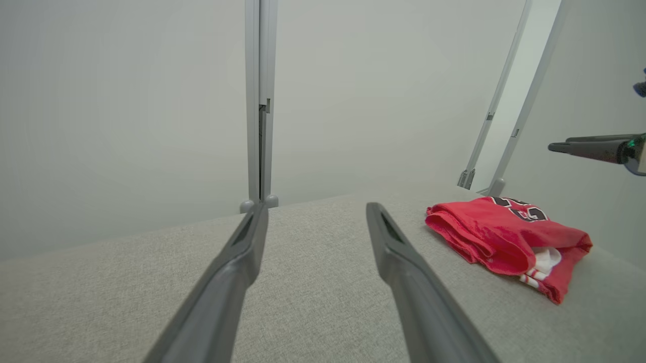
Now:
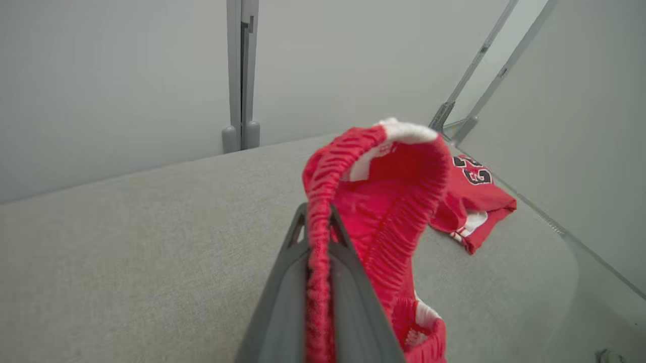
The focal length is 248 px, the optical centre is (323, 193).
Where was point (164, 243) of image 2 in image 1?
[145, 296]
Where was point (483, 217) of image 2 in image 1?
[555, 256]
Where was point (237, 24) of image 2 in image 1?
[256, 106]
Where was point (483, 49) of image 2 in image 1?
[489, 117]
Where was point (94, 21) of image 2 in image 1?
[131, 105]
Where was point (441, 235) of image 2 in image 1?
[509, 281]
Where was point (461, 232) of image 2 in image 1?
[534, 274]
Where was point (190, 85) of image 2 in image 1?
[211, 161]
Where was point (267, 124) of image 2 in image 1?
[286, 196]
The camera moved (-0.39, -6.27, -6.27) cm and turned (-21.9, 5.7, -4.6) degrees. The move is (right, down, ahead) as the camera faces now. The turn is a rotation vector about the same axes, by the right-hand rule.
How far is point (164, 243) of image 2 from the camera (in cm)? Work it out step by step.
Match in image 1: (145, 296)
Lens distortion: small
With the camera's turn undone = (145, 296) rotated by (21.9, -5.7, 4.6) degrees = (115, 184)
Parallax in y = 184 − 243 = -59 px
Pixels from centre = 184 − 193 = -9 px
Depth = (focal length × move down − pixels from centre × move ahead) ÷ parallax = (248 × (-6.27) − (-9) × (-6.27)) ÷ (-59) = (-1554.96 − 56.43) ÷ (-59) = -1611.39 ÷ (-59) = 27.3 cm
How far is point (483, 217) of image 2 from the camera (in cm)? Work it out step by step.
Match in image 1: (555, 256)
Lens distortion: too large to triangulate
Depth by eye ≈ 40.7 cm
